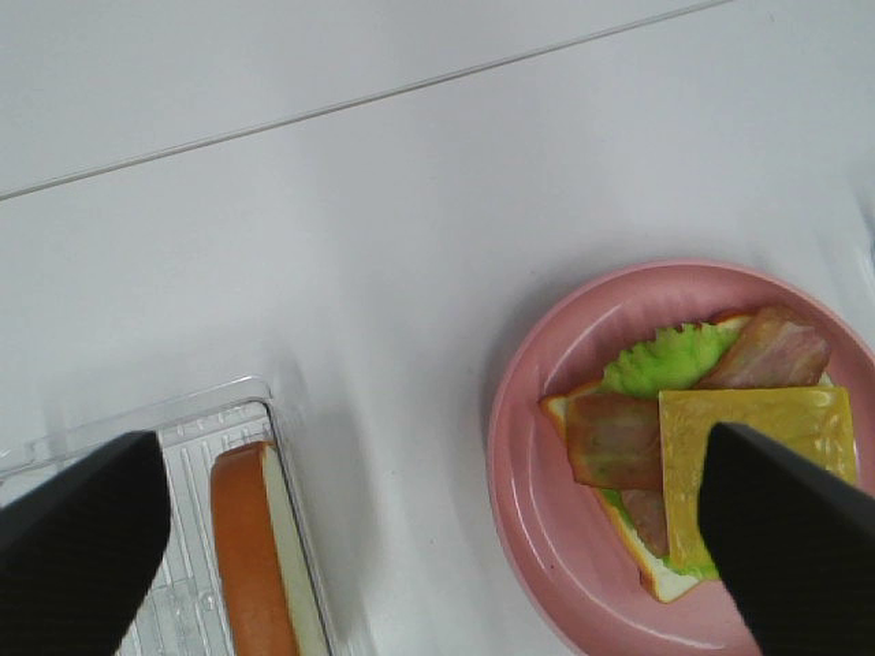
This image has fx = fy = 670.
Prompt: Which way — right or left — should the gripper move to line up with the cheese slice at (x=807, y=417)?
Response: right

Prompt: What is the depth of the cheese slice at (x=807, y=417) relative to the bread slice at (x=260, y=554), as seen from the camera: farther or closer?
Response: farther

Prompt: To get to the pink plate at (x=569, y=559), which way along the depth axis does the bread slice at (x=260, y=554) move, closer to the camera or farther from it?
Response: farther

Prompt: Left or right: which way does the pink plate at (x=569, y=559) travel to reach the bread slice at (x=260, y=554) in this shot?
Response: left

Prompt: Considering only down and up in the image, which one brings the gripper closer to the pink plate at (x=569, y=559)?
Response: down

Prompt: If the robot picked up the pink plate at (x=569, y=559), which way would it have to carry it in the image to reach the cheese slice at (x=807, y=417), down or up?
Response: up

